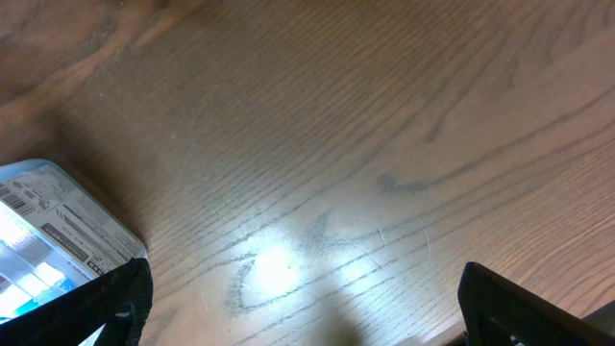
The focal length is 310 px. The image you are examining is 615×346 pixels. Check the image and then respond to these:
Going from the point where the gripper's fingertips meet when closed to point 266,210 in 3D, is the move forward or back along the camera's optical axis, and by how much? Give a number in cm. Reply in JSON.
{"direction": "forward", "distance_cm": 15.9}

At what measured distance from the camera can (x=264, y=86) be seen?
0.23 meters

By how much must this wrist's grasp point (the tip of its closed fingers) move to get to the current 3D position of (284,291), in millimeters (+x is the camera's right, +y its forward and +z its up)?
(-17, 181, -72)

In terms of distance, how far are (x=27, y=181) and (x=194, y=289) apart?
145 millimetres

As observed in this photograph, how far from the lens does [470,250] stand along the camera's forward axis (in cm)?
28.2

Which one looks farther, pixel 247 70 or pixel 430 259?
pixel 430 259

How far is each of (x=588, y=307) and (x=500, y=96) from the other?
0.25 meters

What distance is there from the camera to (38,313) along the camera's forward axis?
6.1 centimetres

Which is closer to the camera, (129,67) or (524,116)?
(129,67)

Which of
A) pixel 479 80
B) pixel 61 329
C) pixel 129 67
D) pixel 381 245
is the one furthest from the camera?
pixel 381 245

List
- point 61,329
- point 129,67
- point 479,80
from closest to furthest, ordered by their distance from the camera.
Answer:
point 61,329 < point 129,67 < point 479,80

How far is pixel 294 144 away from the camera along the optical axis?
241 millimetres

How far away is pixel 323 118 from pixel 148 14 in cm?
13.9

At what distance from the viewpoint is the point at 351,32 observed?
0.22m

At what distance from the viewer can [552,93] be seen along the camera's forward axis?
9.84 inches

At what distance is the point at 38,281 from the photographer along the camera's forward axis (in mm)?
186

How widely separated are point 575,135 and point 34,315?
13.84 inches

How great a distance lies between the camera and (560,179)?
0.27 meters

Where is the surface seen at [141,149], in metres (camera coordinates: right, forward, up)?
(-0.122, 0.232, 0.017)

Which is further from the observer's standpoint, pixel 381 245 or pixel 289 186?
pixel 381 245

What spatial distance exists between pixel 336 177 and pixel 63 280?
7.74 inches

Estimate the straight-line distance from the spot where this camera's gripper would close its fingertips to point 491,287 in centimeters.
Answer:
5.1

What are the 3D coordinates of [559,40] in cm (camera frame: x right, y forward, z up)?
(19.8, 23.9, 10.1)

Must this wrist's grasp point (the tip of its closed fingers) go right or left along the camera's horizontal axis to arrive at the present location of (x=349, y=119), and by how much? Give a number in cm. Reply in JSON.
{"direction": "right", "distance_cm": 3.5}

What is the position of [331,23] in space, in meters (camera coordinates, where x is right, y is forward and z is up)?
(0.019, 0.221, 0.105)

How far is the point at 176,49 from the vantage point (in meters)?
0.22

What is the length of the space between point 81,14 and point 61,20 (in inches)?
0.54
